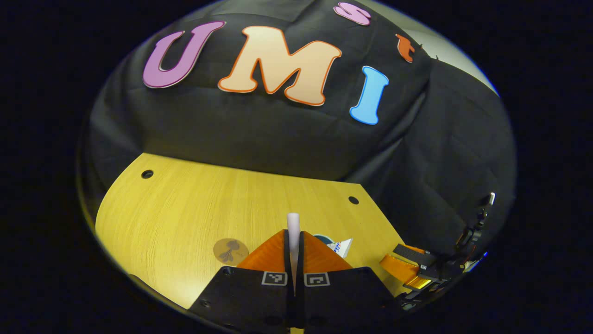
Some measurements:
Report the point-to-point distance between pixel (305, 259) and pixel (280, 67).
A: 97 cm
B: 50 cm
C: 14 cm
D: 26 cm
=> B
How much deeper does pixel (341, 109) sit in the image than pixel (280, 67)?
A: 73 cm
B: 44 cm
C: 16 cm
D: 27 cm
=> C
please estimate depth for pixel (327, 188)
A: 68 cm
B: 263 cm
C: 106 cm
D: 167 cm
=> A
